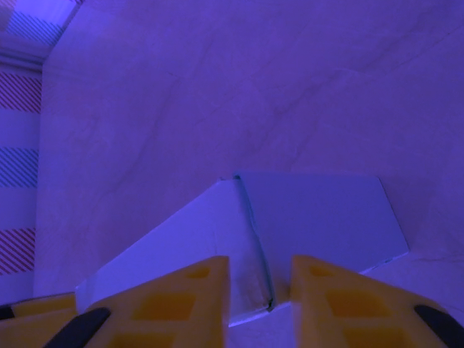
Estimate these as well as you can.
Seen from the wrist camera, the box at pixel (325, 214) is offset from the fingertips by 26 mm right.
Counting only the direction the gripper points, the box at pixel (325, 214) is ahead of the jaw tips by 34 mm.
